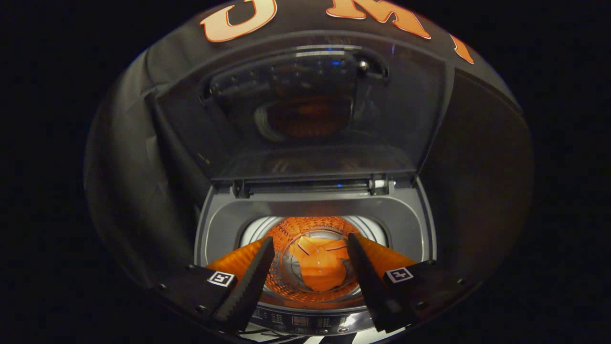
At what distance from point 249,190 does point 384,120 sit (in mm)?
259

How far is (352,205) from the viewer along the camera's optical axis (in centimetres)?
24.9

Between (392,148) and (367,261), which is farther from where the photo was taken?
(392,148)

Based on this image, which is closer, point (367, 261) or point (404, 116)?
point (367, 261)

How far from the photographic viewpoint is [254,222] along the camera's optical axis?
30.1 cm

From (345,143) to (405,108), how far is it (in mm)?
104

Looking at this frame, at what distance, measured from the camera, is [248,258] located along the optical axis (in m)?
0.098

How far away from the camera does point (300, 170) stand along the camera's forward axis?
9.86 inches

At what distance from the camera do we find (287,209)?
10.52 inches

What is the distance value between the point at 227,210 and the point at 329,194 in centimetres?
19.0

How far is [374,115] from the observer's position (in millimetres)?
170

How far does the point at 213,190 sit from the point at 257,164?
0.143 metres

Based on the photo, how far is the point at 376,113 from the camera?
0.167 metres

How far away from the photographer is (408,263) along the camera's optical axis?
0.073m

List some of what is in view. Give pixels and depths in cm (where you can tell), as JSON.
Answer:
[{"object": "dark control panel", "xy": [300, 322]}, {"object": "orange garment", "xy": [320, 268]}, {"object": "hinges", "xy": [377, 184], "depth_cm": 23.8}, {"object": "booth wall", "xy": [124, 157]}, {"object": "perforated metal drum", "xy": [286, 282]}, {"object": "grey top-loading washing machine", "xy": [217, 229], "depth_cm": 22.6}]

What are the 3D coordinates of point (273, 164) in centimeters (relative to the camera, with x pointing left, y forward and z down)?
(5.9, 24.3, -1.8)

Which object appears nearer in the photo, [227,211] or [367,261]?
[367,261]

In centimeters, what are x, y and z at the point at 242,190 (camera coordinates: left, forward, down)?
(12.5, 26.5, 3.4)
